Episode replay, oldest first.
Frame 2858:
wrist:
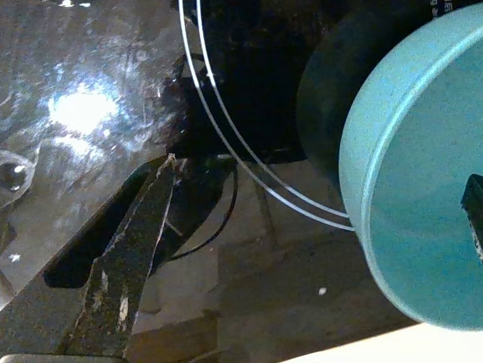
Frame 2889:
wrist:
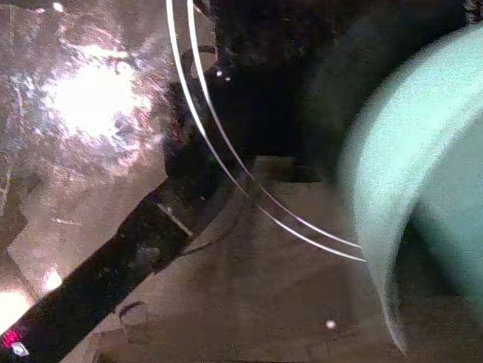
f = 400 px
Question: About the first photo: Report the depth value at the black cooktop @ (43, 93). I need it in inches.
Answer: Approx. 5.8 in

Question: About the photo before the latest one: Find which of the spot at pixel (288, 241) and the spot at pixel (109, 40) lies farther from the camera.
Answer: The spot at pixel (288, 241)

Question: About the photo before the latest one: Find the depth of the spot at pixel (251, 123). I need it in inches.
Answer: Approx. 6.1 in

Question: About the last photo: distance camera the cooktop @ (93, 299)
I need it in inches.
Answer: Approx. 6.4 in

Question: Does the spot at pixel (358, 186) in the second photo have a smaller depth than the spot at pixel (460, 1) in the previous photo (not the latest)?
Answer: Yes

